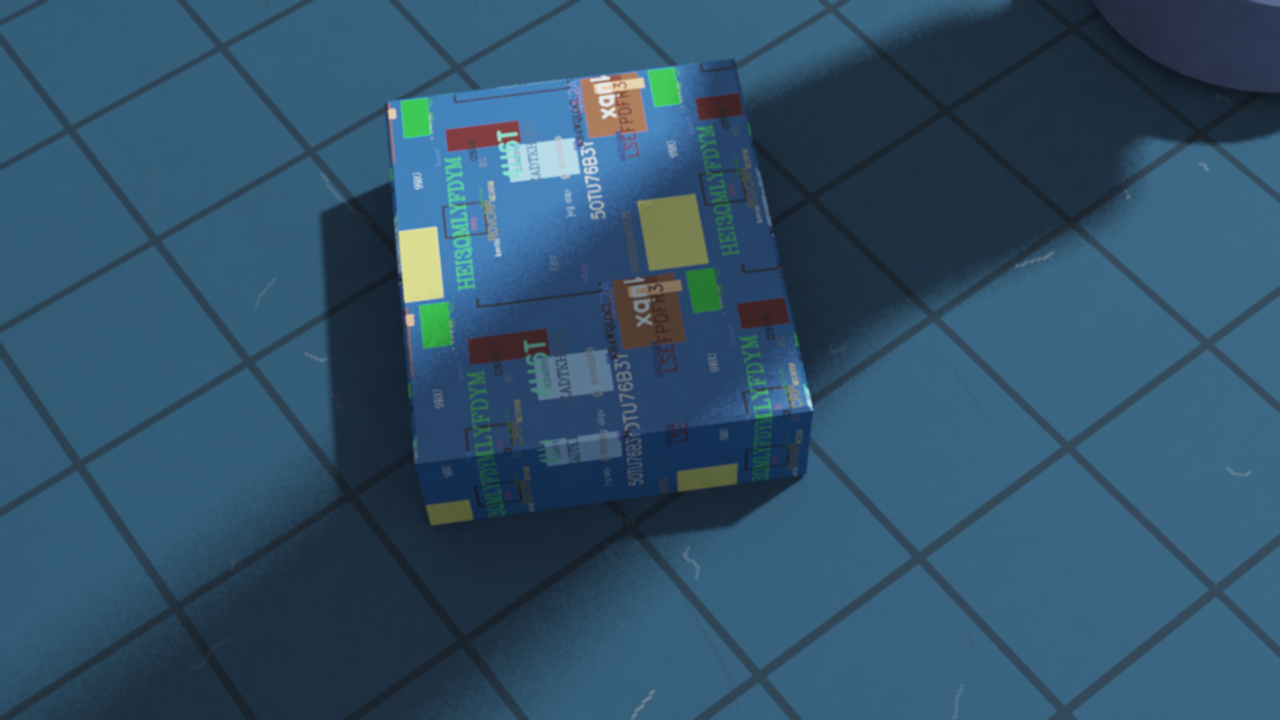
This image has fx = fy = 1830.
**Question:** What distance is the box at pixel (591, 293) from the camera at in cm? Roughly is fine. Number only.
**Answer:** 36

**Question:** Q: distance between point (710, 140) and the box at pixel (591, 293) in cm? Roughly is fine. Number only.
**Answer:** 4

**Question:** Depth of point (710, 140) from the viewer in cm? Roughly is fine. Number only.
**Answer:** 38

**Question:** what depth is point (524, 9) at
(in cm) Roughly is fine. Number only.
**Answer:** 43

**Question:** What's the z-distance of point (1023, 91) from the camera in cm? Roughly is fine. Number only.
**Answer:** 42

